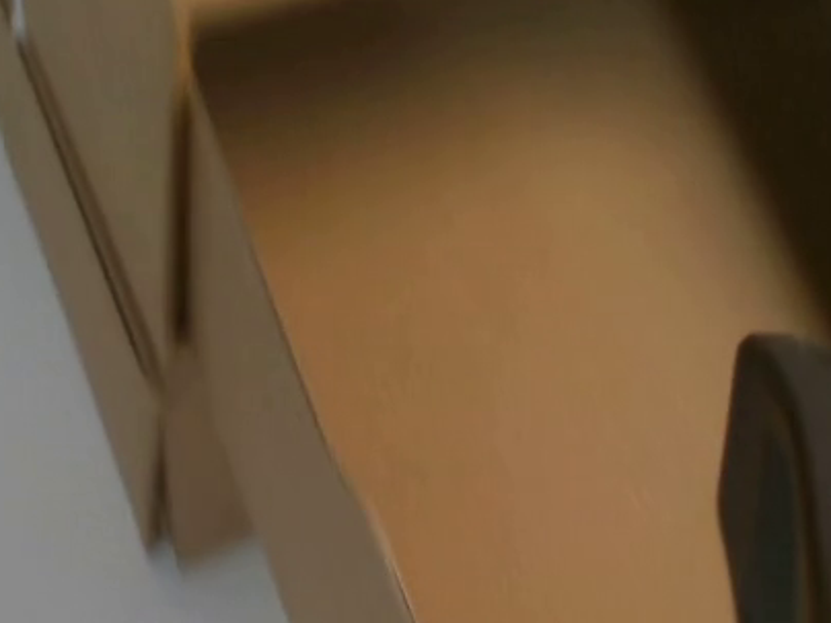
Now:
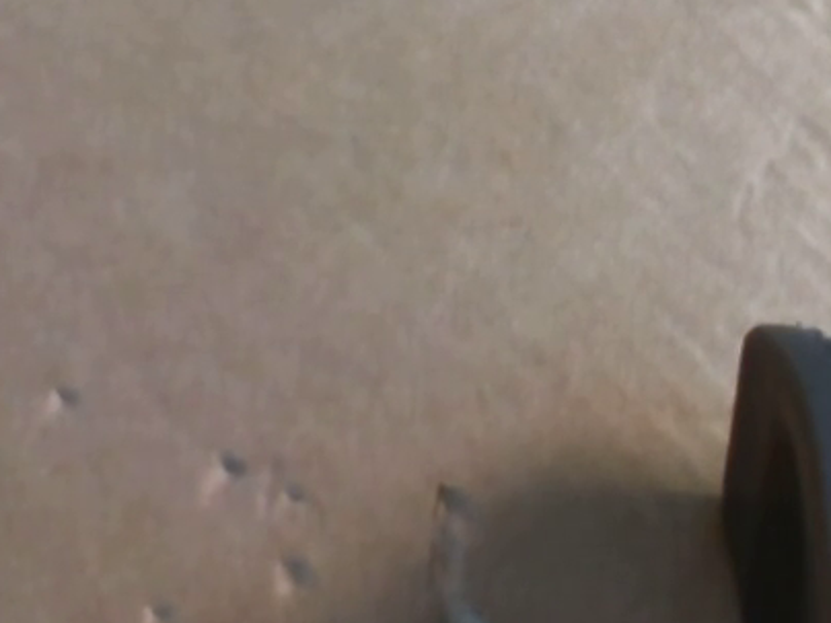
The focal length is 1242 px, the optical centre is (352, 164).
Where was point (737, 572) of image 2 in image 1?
on the gripper
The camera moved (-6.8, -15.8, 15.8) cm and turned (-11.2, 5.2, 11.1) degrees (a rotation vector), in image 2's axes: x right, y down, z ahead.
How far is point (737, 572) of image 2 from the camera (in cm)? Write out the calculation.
Match in image 1: it moves with the camera, so can't triangulate
Depth ~ 11.6 cm
